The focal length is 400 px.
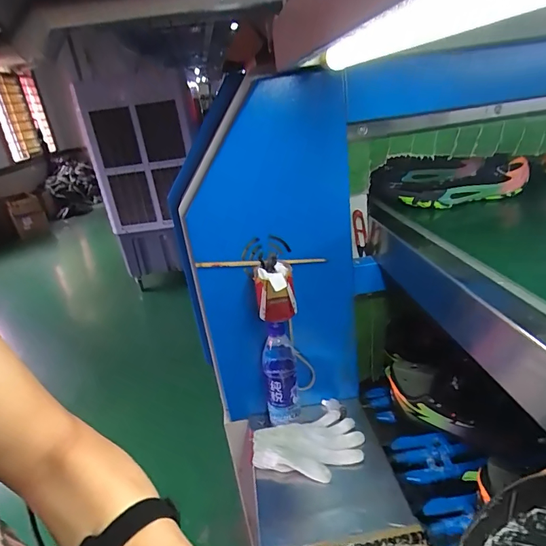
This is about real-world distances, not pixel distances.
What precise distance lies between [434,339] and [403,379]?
97 millimetres

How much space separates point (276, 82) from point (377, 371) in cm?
64.6

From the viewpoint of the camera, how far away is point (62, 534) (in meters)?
0.315

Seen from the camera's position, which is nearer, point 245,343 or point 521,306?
point 521,306

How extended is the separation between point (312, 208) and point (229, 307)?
25.0 cm

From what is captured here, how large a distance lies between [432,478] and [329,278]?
40.4 centimetres

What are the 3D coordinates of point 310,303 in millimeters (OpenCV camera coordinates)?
(80, 66, 871)

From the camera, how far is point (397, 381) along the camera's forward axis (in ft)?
2.582

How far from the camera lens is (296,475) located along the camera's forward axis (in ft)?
2.282

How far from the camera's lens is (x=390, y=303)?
2.650 ft

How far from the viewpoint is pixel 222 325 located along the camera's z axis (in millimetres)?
788

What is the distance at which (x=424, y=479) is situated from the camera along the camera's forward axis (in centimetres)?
69.5

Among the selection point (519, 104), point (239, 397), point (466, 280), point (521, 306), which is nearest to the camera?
point (521, 306)

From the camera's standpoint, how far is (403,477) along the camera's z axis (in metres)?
0.704

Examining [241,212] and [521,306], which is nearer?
[521,306]

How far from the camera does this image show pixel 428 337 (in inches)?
30.74

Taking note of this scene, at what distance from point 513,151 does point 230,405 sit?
0.739 meters

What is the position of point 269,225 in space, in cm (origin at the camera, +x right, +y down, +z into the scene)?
(-0.7, -10.2, 86.2)

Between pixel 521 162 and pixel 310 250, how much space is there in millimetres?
425

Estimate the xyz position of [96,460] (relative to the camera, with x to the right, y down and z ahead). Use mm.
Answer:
(-148, 157, 335)

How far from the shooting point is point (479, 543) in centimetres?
20.5

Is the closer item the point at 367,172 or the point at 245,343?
the point at 367,172

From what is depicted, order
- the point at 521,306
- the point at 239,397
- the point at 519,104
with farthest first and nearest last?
the point at 239,397
the point at 519,104
the point at 521,306
